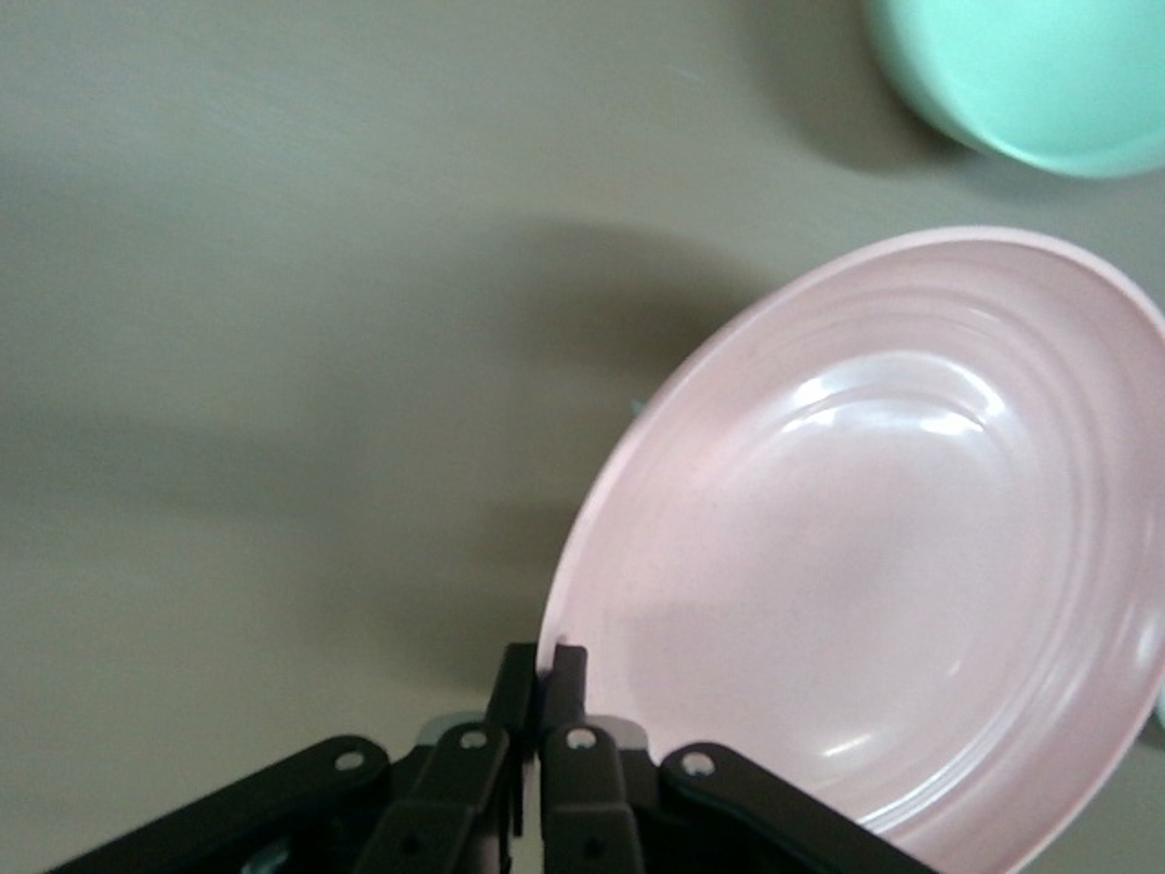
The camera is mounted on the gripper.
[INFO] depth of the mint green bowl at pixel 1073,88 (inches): 9.8
